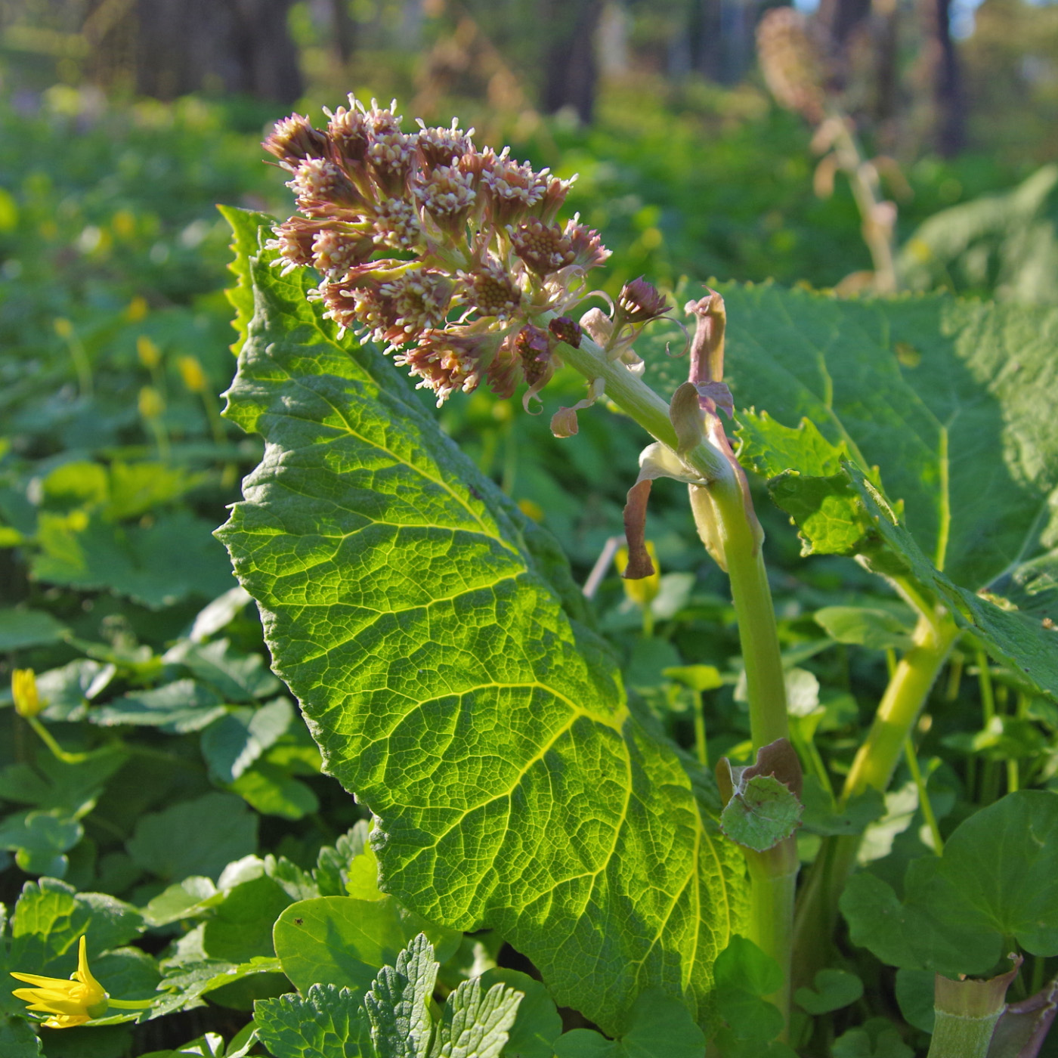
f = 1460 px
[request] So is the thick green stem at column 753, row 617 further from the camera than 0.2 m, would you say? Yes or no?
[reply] yes
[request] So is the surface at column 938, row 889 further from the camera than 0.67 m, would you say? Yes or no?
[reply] no
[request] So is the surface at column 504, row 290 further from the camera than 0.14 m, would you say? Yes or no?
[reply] yes
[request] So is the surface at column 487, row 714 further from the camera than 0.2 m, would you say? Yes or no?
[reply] yes
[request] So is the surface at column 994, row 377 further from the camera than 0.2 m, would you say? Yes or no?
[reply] yes
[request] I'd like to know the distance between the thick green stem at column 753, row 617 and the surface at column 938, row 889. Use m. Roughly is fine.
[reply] 0.08
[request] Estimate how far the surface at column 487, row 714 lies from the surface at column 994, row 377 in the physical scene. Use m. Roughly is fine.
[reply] 0.18
